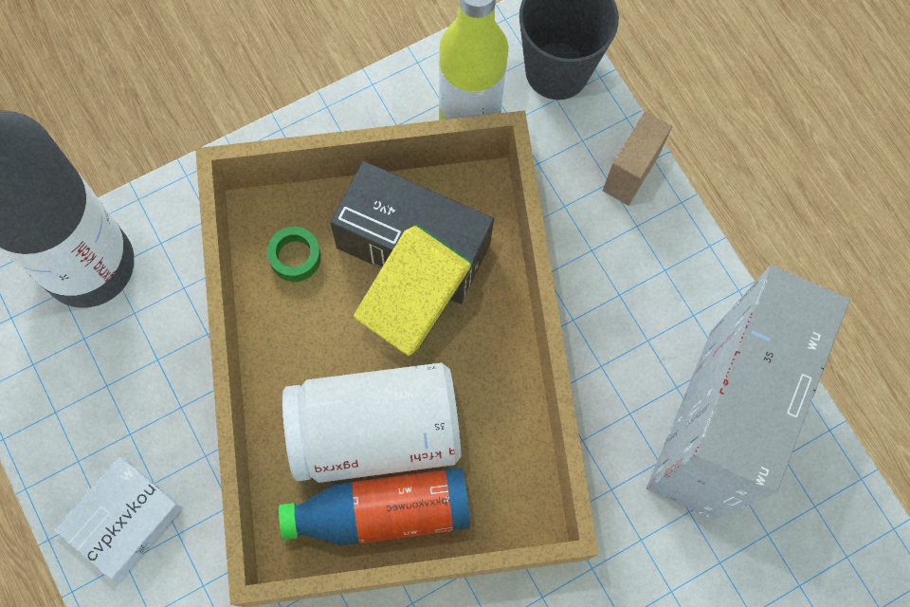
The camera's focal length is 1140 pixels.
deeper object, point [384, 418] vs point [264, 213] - point [264, 213]
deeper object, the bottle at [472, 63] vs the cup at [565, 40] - the cup
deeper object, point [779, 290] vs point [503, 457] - point [503, 457]
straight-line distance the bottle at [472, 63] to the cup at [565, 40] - 8.0 inches
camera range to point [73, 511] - 38.6 inches
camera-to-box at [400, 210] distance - 39.9 inches
